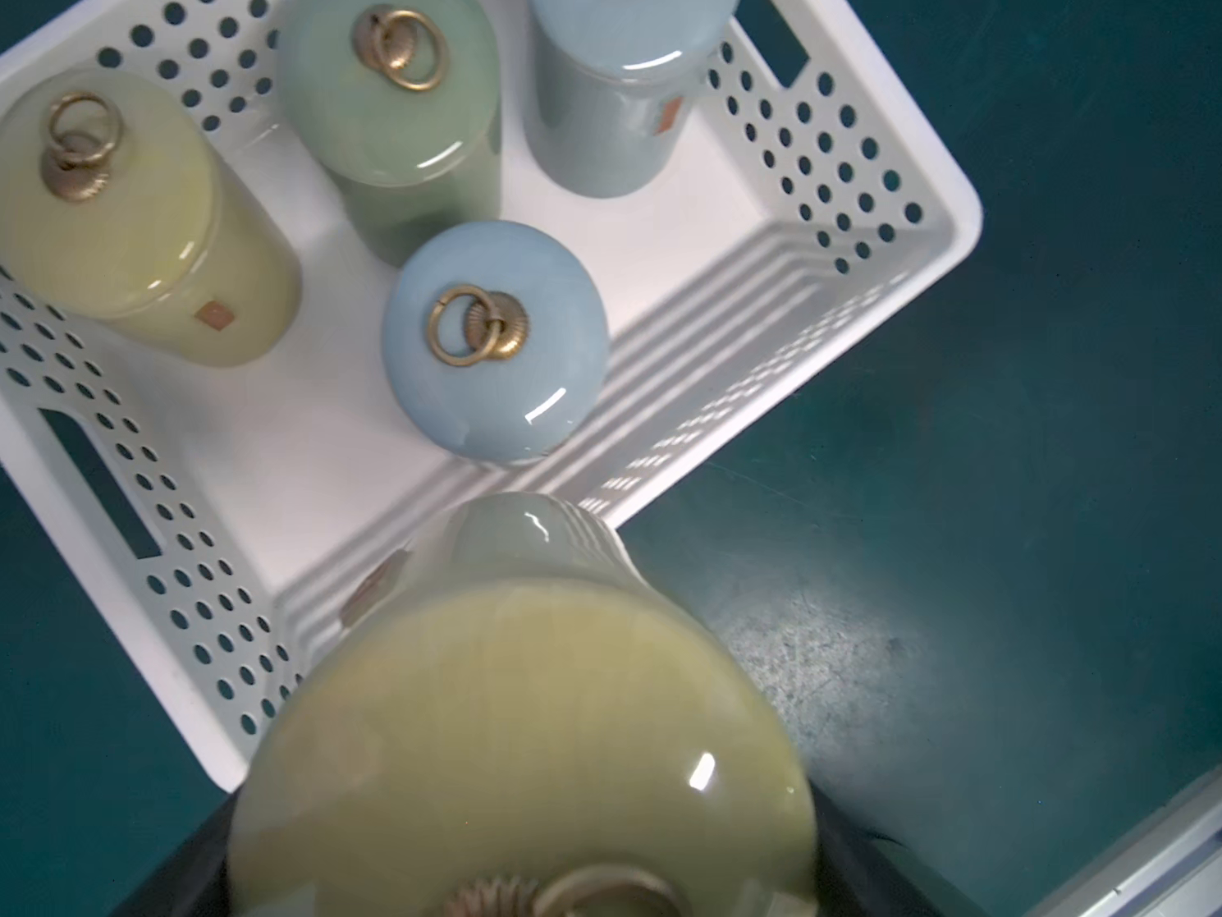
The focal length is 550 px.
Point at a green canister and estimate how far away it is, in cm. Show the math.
Position in the image: (386, 78)
Edges: (304, 144), (498, 50)
Apparent size = √((498 - 304)² + (144 - 50)²) = 216 px
Physical size ≈ 7.4 cm
Distance from the camera = focal length × physical size / apparent size = 550 × 7.4 / 216 = 18.8 cm
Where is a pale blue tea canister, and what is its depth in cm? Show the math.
Position in the image: (496, 324)
Edges: (458, 453), (533, 228)
Apparent size = √((533 - 458)² + (453 - 228)²) = 237 px
Physical size ≈ 7.7 cm
Distance from the camera = focal length × physical size / apparent size = 550 × 7.7 / 237 = 17.9 cm
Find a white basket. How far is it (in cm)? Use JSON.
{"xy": [277, 474], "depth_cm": 27.0}
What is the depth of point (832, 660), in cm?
28.0
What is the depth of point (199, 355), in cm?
24.1
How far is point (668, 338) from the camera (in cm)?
28.0
